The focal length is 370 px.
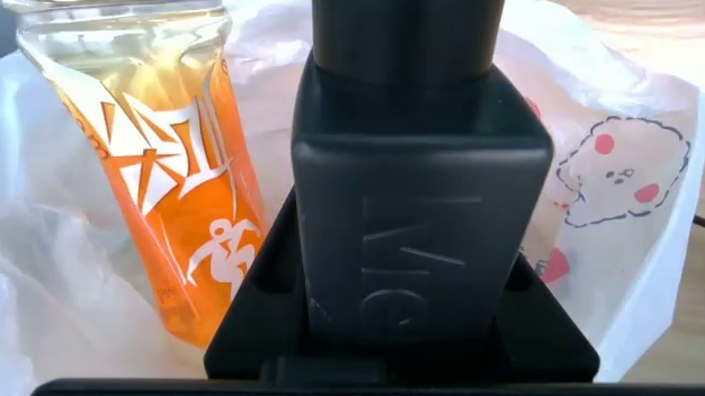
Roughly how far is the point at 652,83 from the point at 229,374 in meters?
0.23

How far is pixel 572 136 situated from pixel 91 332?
0.847 ft

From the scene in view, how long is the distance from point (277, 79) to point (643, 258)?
0.23 m

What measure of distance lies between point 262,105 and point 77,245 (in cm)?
15.5

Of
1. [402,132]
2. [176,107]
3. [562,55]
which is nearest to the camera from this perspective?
[402,132]

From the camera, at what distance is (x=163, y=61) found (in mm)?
109

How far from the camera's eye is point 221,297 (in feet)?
0.52

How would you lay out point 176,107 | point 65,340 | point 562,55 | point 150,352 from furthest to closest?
point 562,55, point 150,352, point 65,340, point 176,107

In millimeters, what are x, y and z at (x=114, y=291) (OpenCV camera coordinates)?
(-110, 43, 170)

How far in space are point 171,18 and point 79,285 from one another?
119 millimetres

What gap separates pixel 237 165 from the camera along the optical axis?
0.487ft

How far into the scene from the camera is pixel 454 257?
60 millimetres

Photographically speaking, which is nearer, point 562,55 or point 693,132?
point 693,132

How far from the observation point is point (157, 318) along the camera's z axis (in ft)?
0.59

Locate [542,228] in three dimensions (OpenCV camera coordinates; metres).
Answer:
(0.105, 0.017, 0.203)

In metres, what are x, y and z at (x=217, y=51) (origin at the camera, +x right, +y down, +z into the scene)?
(-0.046, -0.051, 0.127)

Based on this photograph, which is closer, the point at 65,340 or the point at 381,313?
the point at 381,313

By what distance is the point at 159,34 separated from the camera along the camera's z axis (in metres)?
0.11

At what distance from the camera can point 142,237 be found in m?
0.14

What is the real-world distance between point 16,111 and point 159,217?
8.1 centimetres

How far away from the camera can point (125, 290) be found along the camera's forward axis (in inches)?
6.87

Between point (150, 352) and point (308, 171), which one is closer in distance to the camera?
point (308, 171)

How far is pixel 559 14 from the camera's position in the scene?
198 mm
